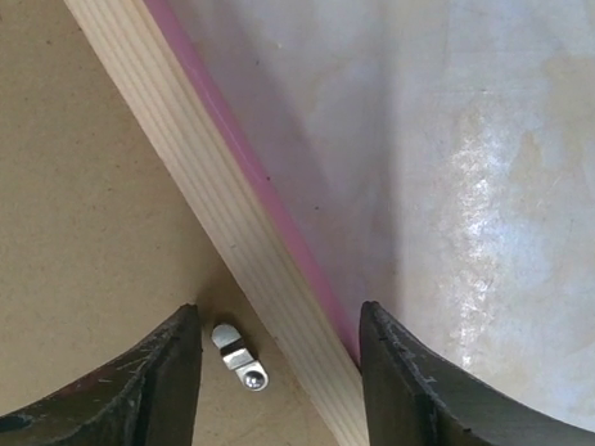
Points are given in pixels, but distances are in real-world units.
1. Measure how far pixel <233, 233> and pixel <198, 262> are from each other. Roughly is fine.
It comes to 2 centimeters.
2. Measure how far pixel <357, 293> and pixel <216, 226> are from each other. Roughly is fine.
It comes to 5 centimeters.
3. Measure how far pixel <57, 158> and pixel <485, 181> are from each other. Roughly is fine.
It comes to 11 centimeters.
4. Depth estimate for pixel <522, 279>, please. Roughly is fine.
That's 15 centimeters.
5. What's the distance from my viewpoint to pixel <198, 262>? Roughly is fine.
Close to 15 centimeters.
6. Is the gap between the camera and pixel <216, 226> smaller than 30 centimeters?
yes
